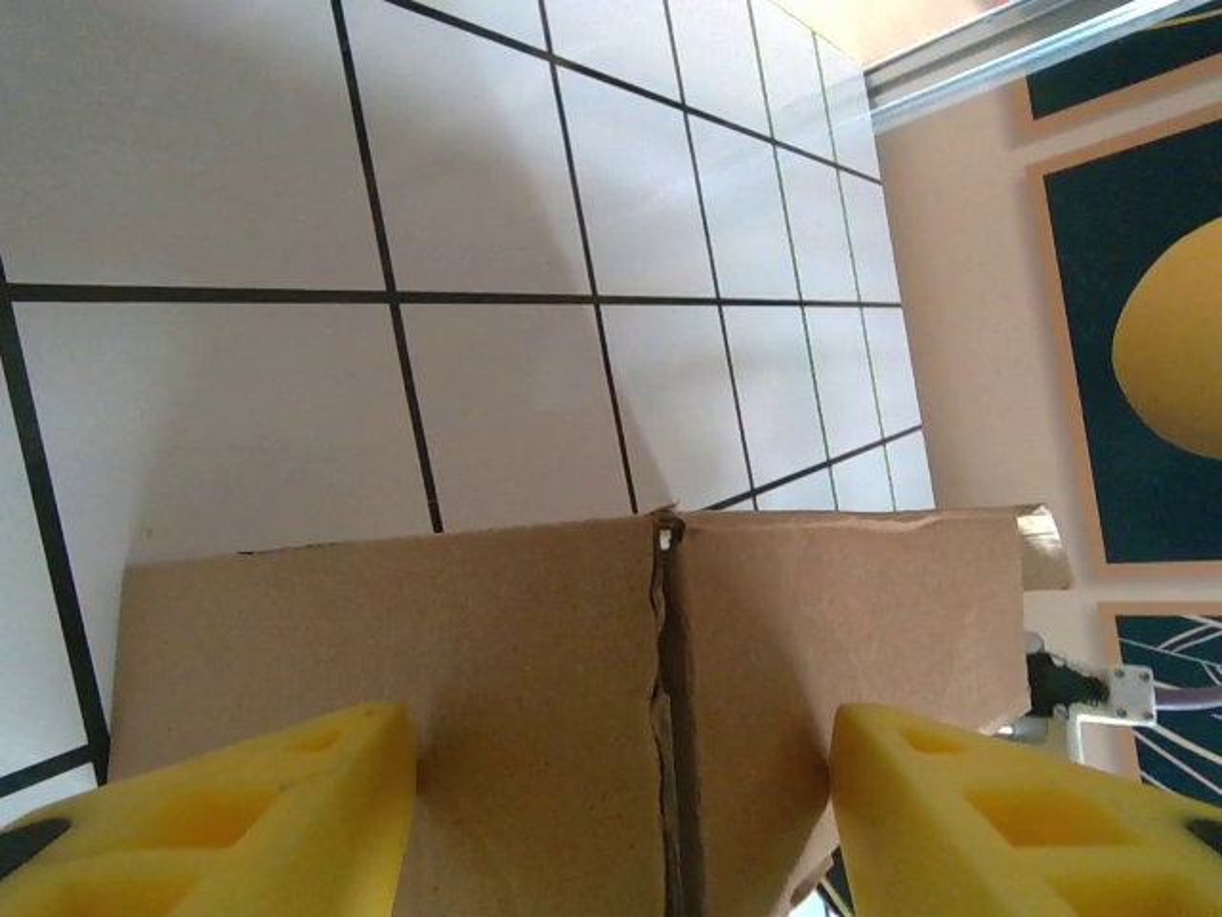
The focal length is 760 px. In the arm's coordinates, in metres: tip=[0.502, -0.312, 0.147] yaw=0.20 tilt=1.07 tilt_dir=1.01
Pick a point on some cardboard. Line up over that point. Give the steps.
Cardboard: pixel (621, 698)
Spot straight below the gripper: (618, 737)
Offset right in the image ~ -0.016 m
Offset up in the image ~ 0.006 m
Image right, in the arm's axes = (cos(yaw), sin(yaw)) = (cos(0.20), sin(0.20)) = (0.980, 0.199)
Image up, in the arm's axes = (-sin(yaw), cos(yaw)) = (-0.199, 0.980)
Move = offset right * image right + offset up * image up = -0.016 * (0.980, 0.199) + 0.006 * (-0.199, 0.980) = (-0.017, 0.003) m
New position = tip + move = (0.502, -0.312) + (-0.017, 0.003) = (0.485, -0.309) m
Length of the move = sqrt((-0.017)**2 + 0.003**2) = 0.017 m
Lined up already (within 0.02 m)? 0.017 < 0.02, so yes
